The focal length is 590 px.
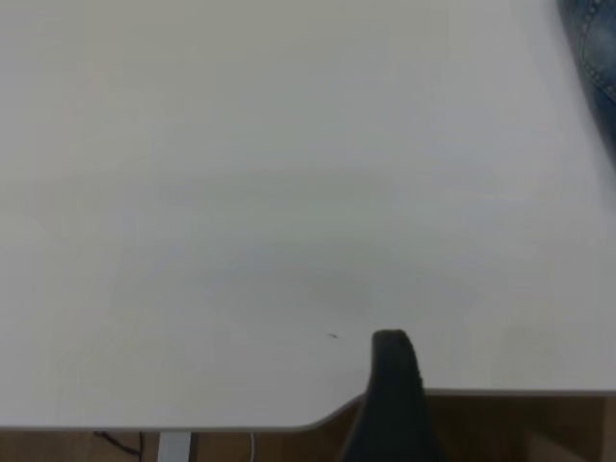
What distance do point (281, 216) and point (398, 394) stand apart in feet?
1.10

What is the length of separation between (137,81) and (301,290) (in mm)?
220

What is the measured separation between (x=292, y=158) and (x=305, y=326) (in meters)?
0.13

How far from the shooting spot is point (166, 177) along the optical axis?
0.44m

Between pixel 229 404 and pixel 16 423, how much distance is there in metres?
0.13

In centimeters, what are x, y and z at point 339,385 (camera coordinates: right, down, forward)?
(1.6, 9.3, 37.2)

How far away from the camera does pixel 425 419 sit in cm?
9.3

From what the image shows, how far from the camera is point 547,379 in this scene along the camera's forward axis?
367 millimetres

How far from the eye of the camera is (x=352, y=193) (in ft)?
1.43

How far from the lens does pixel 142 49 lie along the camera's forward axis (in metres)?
0.49

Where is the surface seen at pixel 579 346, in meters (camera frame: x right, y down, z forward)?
(0.169, 0.069, 0.378)

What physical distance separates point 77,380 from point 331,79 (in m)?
0.29

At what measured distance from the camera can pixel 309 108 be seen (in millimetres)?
468

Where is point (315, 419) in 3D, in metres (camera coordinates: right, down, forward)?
(0.000, 0.111, 0.362)

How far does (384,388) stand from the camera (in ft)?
0.33

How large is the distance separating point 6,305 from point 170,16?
0.27 meters

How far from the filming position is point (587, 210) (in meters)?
0.42

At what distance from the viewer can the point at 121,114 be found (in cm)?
46.3

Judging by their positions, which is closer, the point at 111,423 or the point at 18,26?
the point at 111,423
